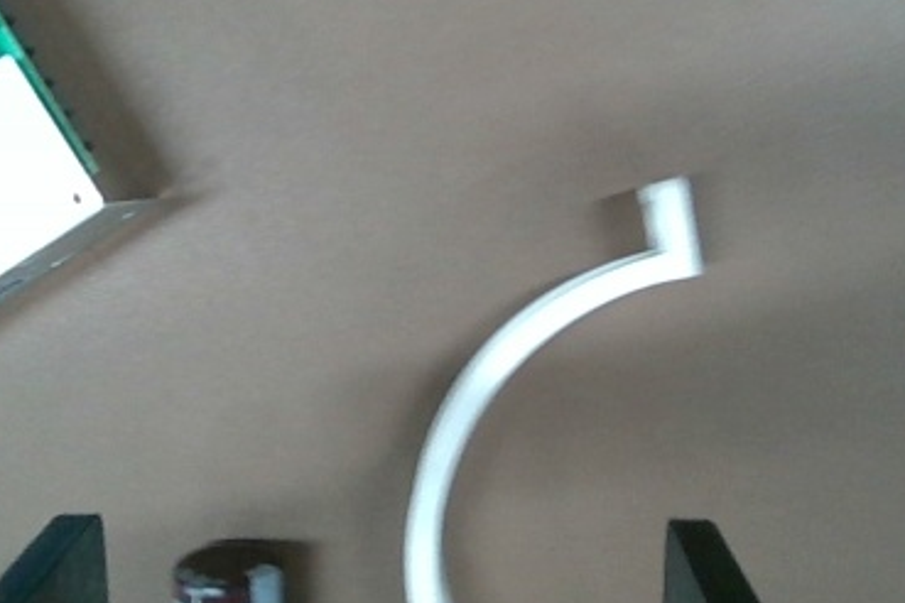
For the white curved strip versus the dark striped electrolytic capacitor in the camera frame, the vertical direction is up.
To line up with the white curved strip, the gripper should sidestep right.
The direction the dark striped electrolytic capacitor must move sideways to be horizontally centred in the image is right.
